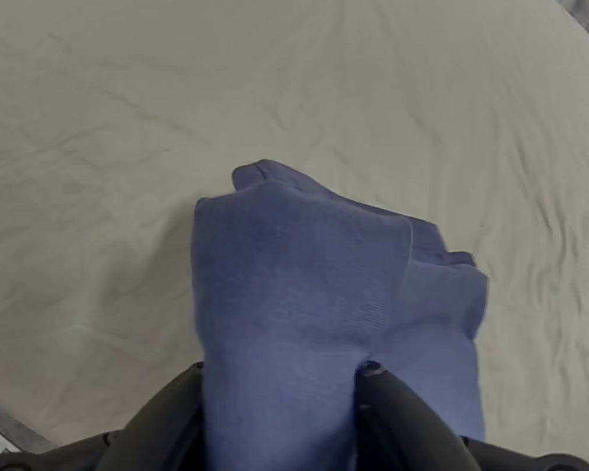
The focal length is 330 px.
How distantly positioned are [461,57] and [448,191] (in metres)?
0.185

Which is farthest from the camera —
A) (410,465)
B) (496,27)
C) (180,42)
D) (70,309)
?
(496,27)

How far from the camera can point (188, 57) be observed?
21.3 centimetres

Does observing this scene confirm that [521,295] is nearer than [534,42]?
Yes

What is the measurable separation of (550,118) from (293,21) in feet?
1.185

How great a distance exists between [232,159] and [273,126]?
36 millimetres

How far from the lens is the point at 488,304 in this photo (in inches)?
9.19

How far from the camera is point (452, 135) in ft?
0.865

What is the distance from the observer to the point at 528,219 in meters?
0.273

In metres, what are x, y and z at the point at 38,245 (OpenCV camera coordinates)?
(-0.157, 0.009, 0.165)

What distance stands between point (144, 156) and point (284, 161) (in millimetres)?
91

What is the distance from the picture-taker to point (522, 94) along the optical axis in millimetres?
329

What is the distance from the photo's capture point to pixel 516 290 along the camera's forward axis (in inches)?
9.70

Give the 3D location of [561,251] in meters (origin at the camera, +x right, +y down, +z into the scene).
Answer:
(0.284, 0.023, 0.281)

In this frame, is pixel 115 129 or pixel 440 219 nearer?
pixel 115 129

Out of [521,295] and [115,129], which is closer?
[115,129]

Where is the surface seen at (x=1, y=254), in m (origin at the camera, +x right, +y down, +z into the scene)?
(-0.184, 0.017, 0.156)

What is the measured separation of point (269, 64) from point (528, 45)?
464 millimetres

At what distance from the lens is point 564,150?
0.333 m

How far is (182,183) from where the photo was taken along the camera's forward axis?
19.6cm

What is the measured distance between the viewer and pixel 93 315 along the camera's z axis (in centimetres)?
16.8

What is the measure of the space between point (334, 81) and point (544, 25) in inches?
24.15

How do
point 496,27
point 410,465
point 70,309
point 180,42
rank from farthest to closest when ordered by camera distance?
point 496,27 > point 180,42 > point 70,309 > point 410,465
